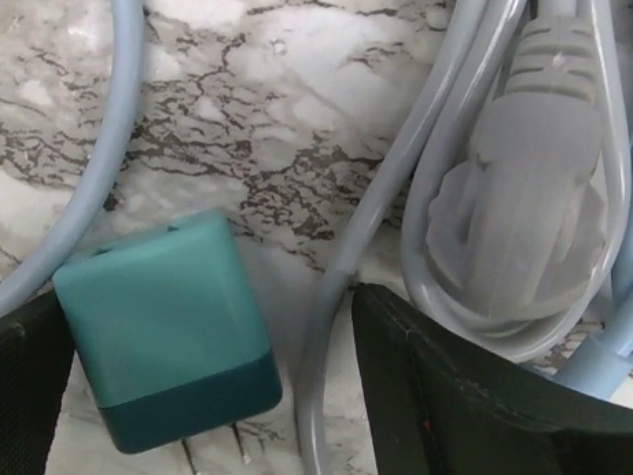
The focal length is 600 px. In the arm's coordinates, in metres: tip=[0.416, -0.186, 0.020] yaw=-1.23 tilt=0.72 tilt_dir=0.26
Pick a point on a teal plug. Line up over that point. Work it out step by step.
Teal plug: pixel (155, 298)
Going straight down, the gripper lands at: (215, 296)
Error right in the picture ≈ -0.014 m
Error up in the picture ≈ 0.006 m
Picture right, in the arm's axes = (cos(yaw), sin(yaw)) = (cos(-1.23), sin(-1.23)) = (0.334, -0.942)
Picture up, in the arm's axes = (-sin(yaw), cos(yaw)) = (0.942, 0.334)
Move = error right × picture right + error up × picture up = -0.014 × (0.334, -0.942) + 0.006 × (0.942, 0.334) = (0.001, 0.015) m
Goal = tip + move = (0.416, -0.186) + (0.001, 0.015) = (0.417, -0.171) m
Distance to move = √(0.001² + 0.015²) = 0.015 m
Lined up already (within 0.02 m)? 0.015 < 0.02, so yes
